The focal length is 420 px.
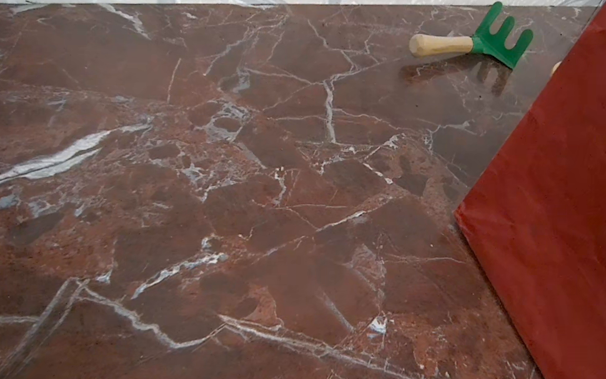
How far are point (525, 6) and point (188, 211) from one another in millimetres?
626

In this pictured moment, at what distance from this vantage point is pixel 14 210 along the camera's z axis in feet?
0.847

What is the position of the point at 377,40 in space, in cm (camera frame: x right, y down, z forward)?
(8.7, -15.5, 47.7)

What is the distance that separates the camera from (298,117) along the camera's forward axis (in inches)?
14.17

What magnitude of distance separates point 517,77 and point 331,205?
32.8 cm

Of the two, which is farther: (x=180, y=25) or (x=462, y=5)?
(x=462, y=5)

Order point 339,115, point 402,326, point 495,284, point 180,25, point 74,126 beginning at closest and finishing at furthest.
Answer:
point 402,326, point 495,284, point 74,126, point 339,115, point 180,25

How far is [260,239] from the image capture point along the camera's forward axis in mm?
272

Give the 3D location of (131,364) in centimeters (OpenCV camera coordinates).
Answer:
(-8.2, 8.1, 21.1)

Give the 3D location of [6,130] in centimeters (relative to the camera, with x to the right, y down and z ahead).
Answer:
(-19.0, -3.5, 29.7)

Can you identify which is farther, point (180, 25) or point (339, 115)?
point (180, 25)

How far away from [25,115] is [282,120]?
0.177 meters

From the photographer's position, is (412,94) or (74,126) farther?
(412,94)

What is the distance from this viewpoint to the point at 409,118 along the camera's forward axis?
1.281 feet

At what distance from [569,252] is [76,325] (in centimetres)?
26.4

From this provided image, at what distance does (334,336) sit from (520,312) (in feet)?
0.402

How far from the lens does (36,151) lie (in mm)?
289

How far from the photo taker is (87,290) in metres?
0.233

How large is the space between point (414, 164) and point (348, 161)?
2.31 inches

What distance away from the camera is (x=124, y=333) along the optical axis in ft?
0.724

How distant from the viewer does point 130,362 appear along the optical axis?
21.2 centimetres

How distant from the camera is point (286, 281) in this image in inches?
10.04

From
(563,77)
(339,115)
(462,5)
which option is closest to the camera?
(563,77)
